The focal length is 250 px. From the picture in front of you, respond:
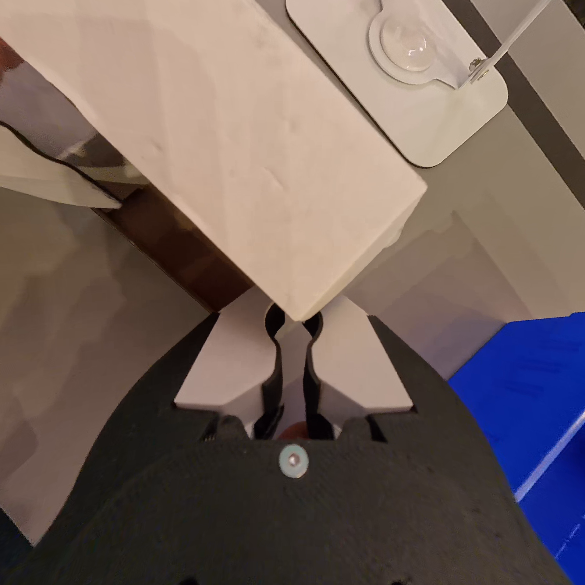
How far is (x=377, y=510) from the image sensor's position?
0.04 meters

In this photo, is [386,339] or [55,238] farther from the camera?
[55,238]

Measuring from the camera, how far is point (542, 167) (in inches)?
10.94

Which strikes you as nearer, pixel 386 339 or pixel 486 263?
pixel 386 339

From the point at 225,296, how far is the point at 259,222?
0.14 m

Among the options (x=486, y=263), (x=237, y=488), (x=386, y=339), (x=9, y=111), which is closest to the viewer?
(x=237, y=488)

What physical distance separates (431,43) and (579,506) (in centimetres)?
48.1

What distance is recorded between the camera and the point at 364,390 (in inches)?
2.67

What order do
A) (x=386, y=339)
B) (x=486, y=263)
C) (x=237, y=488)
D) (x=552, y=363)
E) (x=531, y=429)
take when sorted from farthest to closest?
1. (x=486, y=263)
2. (x=552, y=363)
3. (x=531, y=429)
4. (x=386, y=339)
5. (x=237, y=488)

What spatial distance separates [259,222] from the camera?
0.07m

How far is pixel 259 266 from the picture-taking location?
0.07 metres

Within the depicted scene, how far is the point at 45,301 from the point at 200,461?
206 millimetres

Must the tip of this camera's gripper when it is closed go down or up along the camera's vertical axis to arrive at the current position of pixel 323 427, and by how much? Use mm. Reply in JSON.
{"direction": "down", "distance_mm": 125}

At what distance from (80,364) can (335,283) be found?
20.5 cm

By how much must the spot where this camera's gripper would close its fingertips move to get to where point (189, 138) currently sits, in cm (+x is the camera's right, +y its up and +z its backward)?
(-2.7, 2.5, 8.9)

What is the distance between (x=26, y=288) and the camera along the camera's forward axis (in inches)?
6.91

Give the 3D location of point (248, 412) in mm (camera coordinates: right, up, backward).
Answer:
(-12, -33, -68)

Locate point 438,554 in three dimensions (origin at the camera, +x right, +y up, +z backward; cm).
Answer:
(2.3, -4.1, -3.9)

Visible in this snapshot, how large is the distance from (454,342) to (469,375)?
0.107 feet

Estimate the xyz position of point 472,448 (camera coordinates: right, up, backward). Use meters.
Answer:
(0.041, -0.035, -0.056)

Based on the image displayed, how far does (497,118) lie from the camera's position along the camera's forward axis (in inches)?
10.79

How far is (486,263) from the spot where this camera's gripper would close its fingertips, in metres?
0.22

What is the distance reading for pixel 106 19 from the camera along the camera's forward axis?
6.2cm

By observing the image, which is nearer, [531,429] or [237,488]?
[237,488]

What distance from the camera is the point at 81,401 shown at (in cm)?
17.4

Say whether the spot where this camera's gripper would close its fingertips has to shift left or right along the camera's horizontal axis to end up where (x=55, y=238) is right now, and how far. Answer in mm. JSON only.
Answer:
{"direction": "left", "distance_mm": 177}

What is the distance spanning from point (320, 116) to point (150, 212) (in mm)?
181
